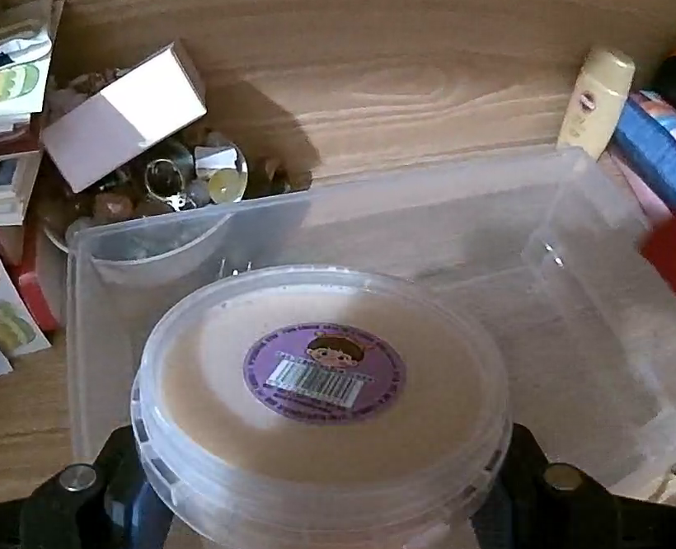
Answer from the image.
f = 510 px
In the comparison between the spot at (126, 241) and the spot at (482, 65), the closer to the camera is the spot at (126, 241).
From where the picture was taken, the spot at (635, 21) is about 31.6 cm away.
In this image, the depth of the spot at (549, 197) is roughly 26.0 cm.
